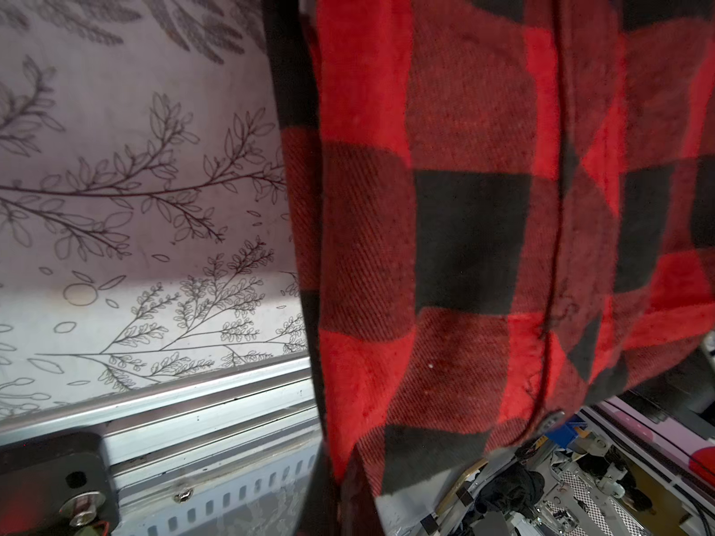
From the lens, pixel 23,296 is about 87 mm away.
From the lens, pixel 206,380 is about 142 mm away.
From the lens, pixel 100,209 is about 88 mm away.
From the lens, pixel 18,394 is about 98 mm away.
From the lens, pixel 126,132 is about 85 mm away.
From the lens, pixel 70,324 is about 98 mm away.
